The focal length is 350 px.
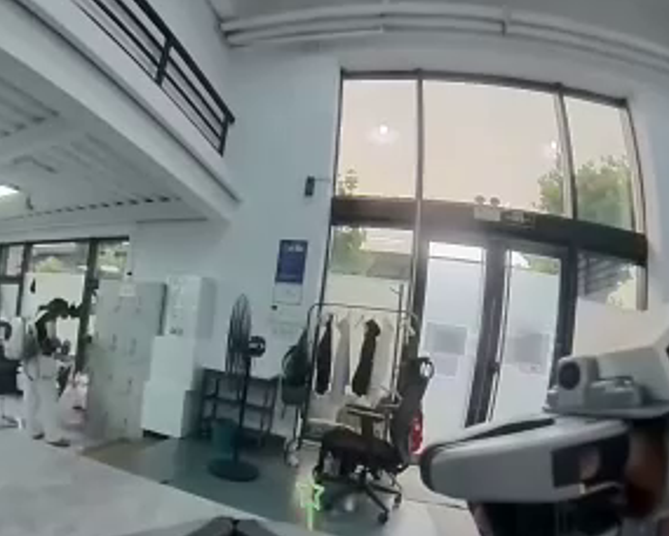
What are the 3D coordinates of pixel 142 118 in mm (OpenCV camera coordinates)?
(-1279, -1126, 2259)

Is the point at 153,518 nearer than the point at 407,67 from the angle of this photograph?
Yes

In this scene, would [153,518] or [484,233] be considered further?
[484,233]

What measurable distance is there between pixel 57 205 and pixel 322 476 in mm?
4533

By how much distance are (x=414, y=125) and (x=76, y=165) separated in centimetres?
363.9

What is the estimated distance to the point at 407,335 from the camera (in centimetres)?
349.3

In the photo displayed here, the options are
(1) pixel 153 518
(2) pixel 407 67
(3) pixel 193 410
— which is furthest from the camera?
(2) pixel 407 67

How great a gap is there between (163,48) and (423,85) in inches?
116.41

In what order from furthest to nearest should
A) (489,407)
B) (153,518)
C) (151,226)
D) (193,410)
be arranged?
(151,226), (489,407), (193,410), (153,518)

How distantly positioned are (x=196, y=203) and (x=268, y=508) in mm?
2756

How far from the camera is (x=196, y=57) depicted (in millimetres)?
3420

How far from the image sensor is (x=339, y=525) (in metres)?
1.907

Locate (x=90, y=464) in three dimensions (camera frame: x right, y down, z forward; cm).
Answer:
(-58.6, 47.4, 63.8)

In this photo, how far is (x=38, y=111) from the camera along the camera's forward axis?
80.23 inches

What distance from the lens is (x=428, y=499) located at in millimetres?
2573

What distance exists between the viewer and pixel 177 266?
376.1cm

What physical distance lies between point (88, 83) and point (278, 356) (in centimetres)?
277.7

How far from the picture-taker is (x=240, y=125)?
160.08 inches

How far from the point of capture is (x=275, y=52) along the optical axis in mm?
4292

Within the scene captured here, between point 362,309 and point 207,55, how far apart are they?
3.236 m

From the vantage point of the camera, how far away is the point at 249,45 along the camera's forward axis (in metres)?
4.248

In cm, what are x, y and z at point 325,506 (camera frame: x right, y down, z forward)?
(1.7, 162.3, 212.8)
